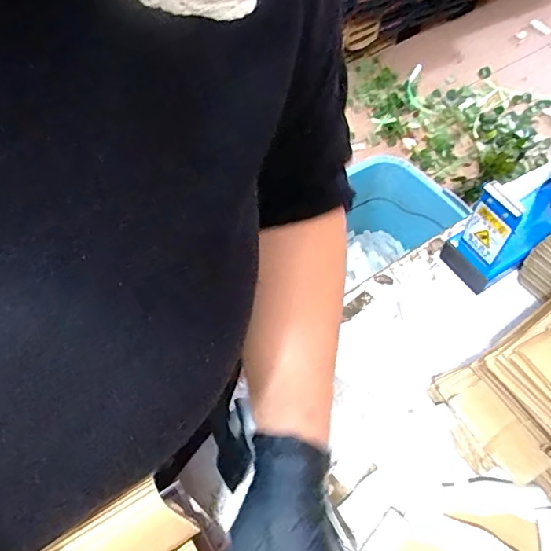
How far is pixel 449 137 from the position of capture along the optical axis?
2058mm

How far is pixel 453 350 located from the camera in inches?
18.72

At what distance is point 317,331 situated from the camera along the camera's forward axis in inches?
12.63

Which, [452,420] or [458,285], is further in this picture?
[458,285]

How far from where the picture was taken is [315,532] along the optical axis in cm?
29.4

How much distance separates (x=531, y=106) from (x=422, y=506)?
2474mm

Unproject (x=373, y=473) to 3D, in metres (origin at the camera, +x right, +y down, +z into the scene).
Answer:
(0.084, 0.169, 0.418)

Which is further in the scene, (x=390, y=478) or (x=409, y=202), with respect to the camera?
(x=409, y=202)

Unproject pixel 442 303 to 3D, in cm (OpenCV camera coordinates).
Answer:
(17.5, 2.9, 51.1)

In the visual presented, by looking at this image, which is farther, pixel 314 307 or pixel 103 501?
pixel 314 307

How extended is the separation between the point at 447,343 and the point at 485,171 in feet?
5.21

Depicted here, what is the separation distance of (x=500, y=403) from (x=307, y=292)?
193 mm

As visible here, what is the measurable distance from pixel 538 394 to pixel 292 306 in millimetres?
188

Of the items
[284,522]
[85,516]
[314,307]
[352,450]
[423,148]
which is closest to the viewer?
[85,516]

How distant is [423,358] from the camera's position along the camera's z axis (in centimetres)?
47.7

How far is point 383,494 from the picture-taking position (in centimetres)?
40.8

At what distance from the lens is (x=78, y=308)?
152mm

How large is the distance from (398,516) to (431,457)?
5.6cm

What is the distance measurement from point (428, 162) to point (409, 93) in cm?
44.7

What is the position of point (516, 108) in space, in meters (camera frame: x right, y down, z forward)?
(1.168, -0.808, 2.380)

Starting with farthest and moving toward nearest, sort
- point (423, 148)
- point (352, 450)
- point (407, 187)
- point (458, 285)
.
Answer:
1. point (423, 148)
2. point (407, 187)
3. point (458, 285)
4. point (352, 450)

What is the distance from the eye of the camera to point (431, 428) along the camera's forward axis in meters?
0.42

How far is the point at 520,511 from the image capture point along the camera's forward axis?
0.40 metres
